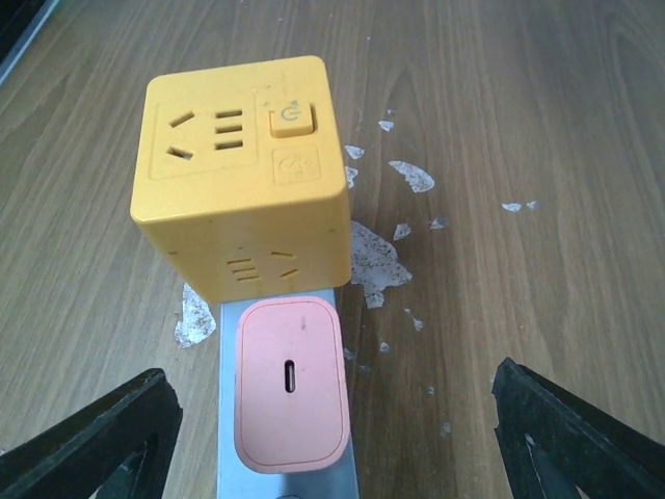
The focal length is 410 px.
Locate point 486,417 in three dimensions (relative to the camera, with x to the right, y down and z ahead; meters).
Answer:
(0.060, 0.065, 0.158)

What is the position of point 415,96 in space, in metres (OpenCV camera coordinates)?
(0.049, -0.094, 0.246)

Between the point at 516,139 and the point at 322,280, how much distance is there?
15.1cm

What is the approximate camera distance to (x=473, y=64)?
0.848 feet

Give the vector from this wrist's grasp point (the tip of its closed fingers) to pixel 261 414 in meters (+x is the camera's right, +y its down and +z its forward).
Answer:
(-0.018, 0.006, 0.001)

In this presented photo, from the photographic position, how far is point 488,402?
0.526 ft

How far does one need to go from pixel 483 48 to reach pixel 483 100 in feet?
0.165

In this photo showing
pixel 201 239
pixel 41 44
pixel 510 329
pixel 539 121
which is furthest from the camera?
pixel 41 44

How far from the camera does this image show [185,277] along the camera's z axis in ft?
0.434

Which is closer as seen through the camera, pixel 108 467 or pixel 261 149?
pixel 108 467

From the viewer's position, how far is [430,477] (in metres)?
0.149

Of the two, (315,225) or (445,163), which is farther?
(445,163)

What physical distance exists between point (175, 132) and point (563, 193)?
0.613ft

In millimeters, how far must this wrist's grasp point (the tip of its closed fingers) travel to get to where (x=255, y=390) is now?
20

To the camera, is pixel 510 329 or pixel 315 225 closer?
pixel 315 225

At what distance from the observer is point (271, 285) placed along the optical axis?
146 millimetres

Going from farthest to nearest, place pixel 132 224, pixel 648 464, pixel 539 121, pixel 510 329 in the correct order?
pixel 539 121
pixel 132 224
pixel 510 329
pixel 648 464

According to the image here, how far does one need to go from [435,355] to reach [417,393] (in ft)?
0.059

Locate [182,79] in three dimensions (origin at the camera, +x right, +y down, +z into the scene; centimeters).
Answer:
(-4.9, -5.5, 13.0)

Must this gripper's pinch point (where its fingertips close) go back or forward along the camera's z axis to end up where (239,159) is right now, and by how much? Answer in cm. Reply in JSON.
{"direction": "forward", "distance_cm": 1.7}

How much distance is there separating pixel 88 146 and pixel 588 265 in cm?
27.7

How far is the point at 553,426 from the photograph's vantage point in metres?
0.069

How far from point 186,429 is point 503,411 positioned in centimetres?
12.5

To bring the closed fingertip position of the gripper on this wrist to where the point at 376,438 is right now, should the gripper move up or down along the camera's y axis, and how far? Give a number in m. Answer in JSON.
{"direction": "down", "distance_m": 0.039}

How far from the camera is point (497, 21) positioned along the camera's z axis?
0.280 meters

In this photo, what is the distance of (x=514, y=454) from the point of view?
0.276 ft

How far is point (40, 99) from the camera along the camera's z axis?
0.261 m
